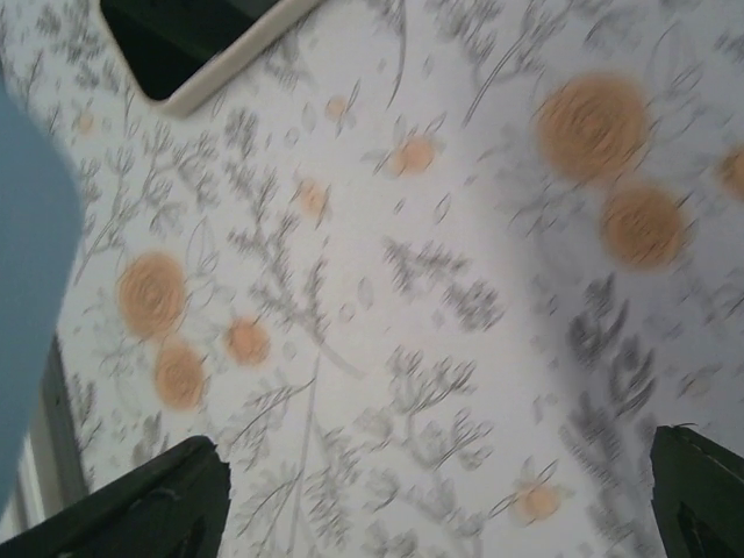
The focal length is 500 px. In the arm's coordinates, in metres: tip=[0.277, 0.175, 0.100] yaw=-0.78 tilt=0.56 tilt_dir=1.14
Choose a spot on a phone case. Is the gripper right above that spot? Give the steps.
Phone case: pixel (214, 70)
Spot straight below the gripper: (497, 393)
Offset right in the image ≈ -0.118 m
Offset up in the image ≈ 0.135 m
Image right, in the arm's axes = (cos(yaw), sin(yaw)) = (cos(-0.78), sin(-0.78)) = (0.711, -0.703)
Image up, in the arm's axes = (-sin(yaw), cos(yaw)) = (0.703, 0.711)
Move = offset right × image right + offset up × image up = -0.118 × (0.711, -0.703) + 0.135 × (0.703, 0.711) = (0.011, 0.179) m
Target = tip + move = (0.277, 0.175) + (0.011, 0.179) = (0.288, 0.354) m
Distance to move = √(0.011² + 0.179²) = 0.179 m
Lined up (within 0.02 m)? 0.179 ≥ 0.02, so no
